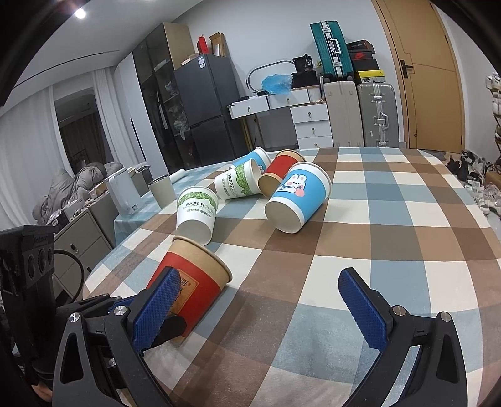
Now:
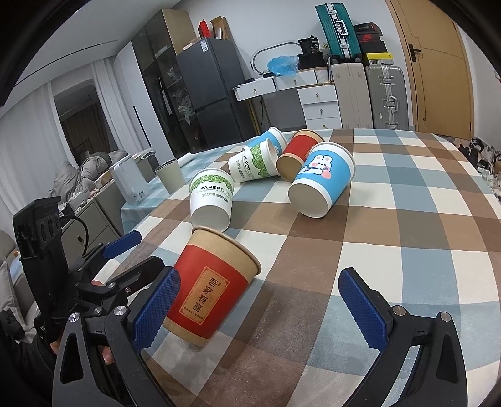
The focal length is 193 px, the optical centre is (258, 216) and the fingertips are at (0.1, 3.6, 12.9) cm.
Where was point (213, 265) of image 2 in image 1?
[189, 271]
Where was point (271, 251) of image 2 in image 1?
[247, 263]
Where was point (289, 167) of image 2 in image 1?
[269, 185]
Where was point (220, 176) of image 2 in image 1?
[205, 193]
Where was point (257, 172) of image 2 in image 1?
[241, 190]
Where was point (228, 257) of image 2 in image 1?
[202, 264]
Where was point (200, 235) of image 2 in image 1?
[178, 244]
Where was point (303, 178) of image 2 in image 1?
[278, 196]
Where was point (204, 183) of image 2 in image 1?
[189, 200]
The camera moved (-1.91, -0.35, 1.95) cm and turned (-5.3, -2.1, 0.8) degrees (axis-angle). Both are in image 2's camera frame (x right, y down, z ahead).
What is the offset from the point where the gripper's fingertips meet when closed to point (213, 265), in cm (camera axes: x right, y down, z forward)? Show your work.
Match in image 1: (189, 271)
Lens distortion: too large to triangulate
Depth by eye ≈ 13.6 cm
Right of the camera ≈ -3.4 cm
Down from the camera ≈ 3.6 cm
Offset = (right, down, depth) − fingertips = (-3.4, 3.6, 13.6) − (0.1, 3.6, 12.9) = (-3.5, 0.0, 0.7) cm
Between the fingers? maybe
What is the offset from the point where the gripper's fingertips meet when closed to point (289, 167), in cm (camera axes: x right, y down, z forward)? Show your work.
Match in image 1: (269, 185)
Lens distortion: too large to triangulate
Depth by eye ≈ 30.5 cm
Right of the camera ≈ 5.0 cm
Down from the camera ≈ -8.0 cm
Offset = (right, down, depth) − fingertips = (5.0, -8.0, 30.5) − (0.1, 3.6, 12.9) = (4.9, -11.6, 17.6) cm
Between the fingers? no
